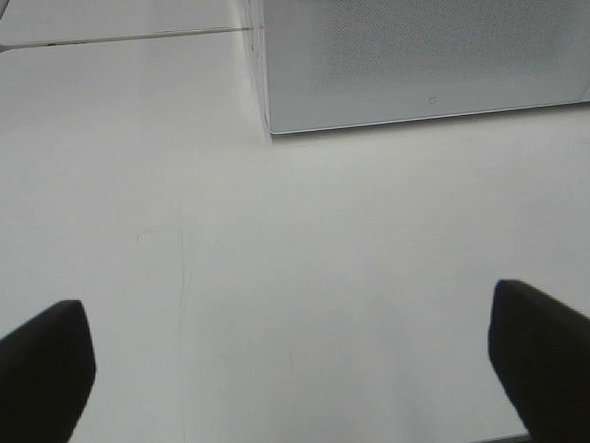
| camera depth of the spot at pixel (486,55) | 473 mm. |
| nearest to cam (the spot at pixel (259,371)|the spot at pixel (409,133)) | The spot at pixel (259,371). |
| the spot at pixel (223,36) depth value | 674 mm. |
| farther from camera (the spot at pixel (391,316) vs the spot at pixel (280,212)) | The spot at pixel (280,212). |
